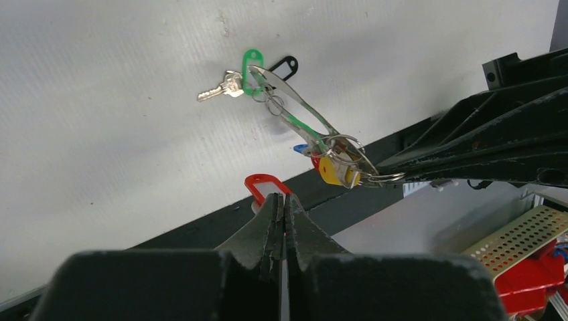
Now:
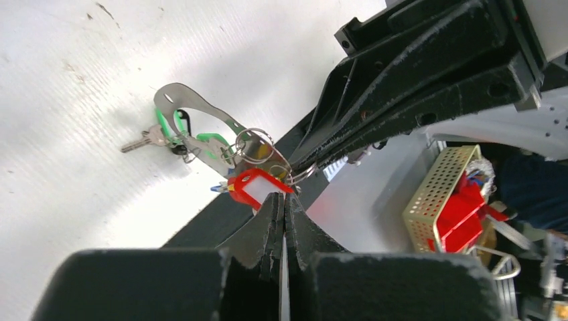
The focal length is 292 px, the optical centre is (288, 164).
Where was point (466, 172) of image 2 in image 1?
[556, 241]
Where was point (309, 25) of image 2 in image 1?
[453, 32]
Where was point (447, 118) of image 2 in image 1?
moved
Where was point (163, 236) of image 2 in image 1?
[242, 193]
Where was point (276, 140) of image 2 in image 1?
[370, 142]
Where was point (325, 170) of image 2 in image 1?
[405, 185]
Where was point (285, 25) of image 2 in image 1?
[429, 27]
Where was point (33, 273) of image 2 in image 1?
[139, 185]
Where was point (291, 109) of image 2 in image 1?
[398, 114]
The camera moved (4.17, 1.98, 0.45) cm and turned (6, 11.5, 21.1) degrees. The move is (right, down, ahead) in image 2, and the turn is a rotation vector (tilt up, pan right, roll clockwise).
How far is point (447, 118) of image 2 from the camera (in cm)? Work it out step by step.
Same point in image 1: it moved, so can't triangulate
Depth: about 14.9 cm
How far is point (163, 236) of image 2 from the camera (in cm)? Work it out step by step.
Same point in image 1: (242, 193)
Lens distortion: small
Without the rotation = (242, 193) rotated by (-6, -11.5, -21.1) degrees = (200, 253)
Disparity in x = 200 - 163 = 37 px
Pixels from centre = 200 - 288 = -88 px
Depth = (focal length * move right - pixels from centre * move ahead) / disparity = (292 * 4.17 - (-88) * 0.45) / 37 = (1217.64 - (-39.6)) / 37 = 1257.24 / 37 = 34.0 cm
